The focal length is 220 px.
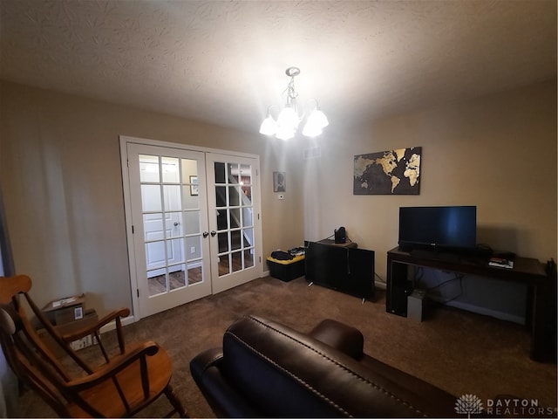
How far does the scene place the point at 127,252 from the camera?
241 centimetres

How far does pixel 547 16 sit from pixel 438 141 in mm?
1440

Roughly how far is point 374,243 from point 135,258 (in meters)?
3.07

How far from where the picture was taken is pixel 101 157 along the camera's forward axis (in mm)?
2229

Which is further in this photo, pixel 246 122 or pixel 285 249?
pixel 285 249

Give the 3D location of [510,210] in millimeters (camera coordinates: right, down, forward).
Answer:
(2357, 13, 2262)

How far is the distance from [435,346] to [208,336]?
2.06 m

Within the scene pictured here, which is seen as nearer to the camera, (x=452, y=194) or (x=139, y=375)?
(x=139, y=375)

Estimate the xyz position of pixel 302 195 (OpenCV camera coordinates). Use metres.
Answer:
(0.44, -0.26, 4.07)

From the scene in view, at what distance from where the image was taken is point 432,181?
106 inches

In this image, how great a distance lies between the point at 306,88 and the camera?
2059mm

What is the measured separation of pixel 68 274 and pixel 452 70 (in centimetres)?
384

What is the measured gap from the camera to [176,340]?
2107mm

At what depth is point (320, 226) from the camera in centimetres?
388

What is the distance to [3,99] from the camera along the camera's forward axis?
5.90 ft

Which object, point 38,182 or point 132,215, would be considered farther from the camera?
point 132,215

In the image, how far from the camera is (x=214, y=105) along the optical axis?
238cm

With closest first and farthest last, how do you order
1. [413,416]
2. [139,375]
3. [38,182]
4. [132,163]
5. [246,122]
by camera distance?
[413,416] < [139,375] < [38,182] < [132,163] < [246,122]

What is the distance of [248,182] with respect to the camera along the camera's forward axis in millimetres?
3426

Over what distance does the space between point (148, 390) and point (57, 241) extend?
175 centimetres

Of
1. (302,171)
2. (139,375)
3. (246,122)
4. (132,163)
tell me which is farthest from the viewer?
(302,171)

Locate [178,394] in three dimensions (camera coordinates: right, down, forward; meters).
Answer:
(-0.71, 1.29, 1.56)

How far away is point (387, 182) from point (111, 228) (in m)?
3.34
